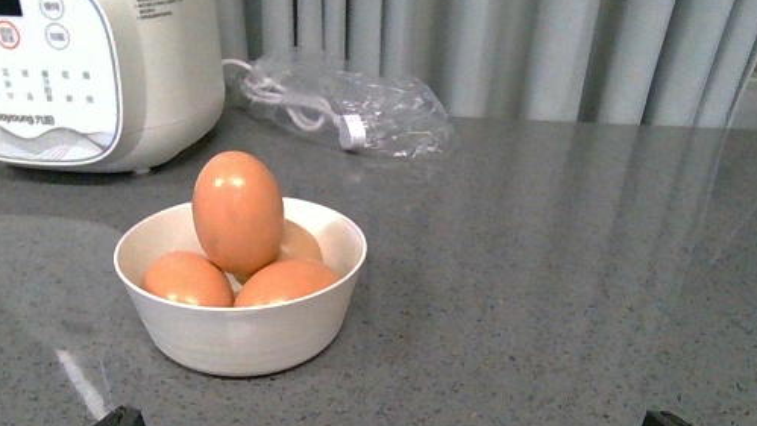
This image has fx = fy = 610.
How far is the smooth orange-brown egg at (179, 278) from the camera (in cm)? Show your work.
Physical size ≈ 3.8 cm
Opposite edges: (143, 278), (226, 278)
Apparent size = 226 − 143 = 83 px
Distance from the camera = focal length × physical size ÷ apparent size = 610 × 3.8 ÷ 83 = 27.9 cm
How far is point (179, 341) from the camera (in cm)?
26.3
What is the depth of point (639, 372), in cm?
28.9
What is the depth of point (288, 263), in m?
0.28
